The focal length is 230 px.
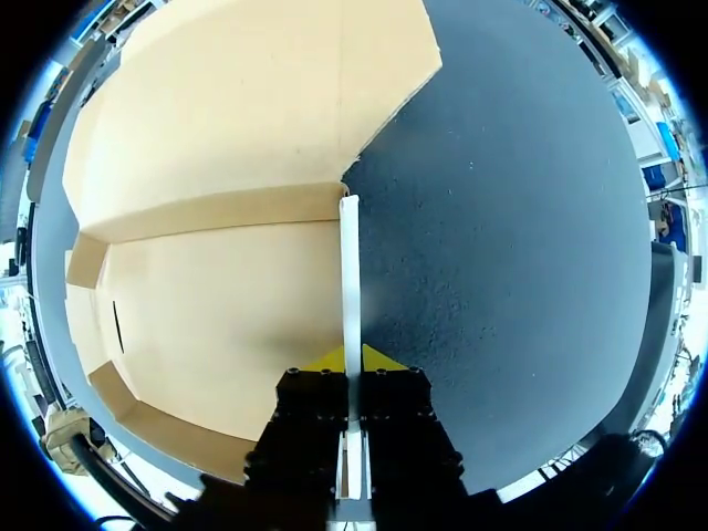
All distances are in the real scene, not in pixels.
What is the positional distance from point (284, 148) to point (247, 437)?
0.176 metres

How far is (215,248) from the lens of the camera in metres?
0.102

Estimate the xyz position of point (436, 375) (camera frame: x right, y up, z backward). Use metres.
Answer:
(0.044, -0.061, -0.113)

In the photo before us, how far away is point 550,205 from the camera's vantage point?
11.1cm

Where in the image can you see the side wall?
[350,266]

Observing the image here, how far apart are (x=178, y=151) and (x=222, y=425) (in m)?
0.180

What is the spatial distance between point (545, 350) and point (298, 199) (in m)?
0.184

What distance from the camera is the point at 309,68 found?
103 millimetres

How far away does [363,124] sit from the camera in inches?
4.25

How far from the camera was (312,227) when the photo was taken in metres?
0.107

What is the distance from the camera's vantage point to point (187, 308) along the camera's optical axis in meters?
0.102

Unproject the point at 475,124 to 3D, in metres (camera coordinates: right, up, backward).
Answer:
(0.072, 0.086, -0.109)

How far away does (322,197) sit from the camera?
0.358 ft

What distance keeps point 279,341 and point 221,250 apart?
0.053 metres

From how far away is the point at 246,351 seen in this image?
0.103 meters
